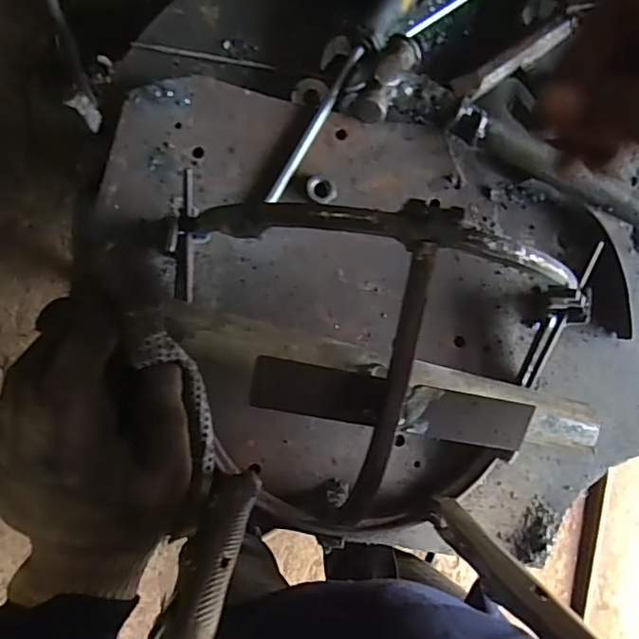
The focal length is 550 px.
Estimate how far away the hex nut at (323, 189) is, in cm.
36.2
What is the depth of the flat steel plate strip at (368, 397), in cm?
27.2
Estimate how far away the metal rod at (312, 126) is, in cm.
36.3
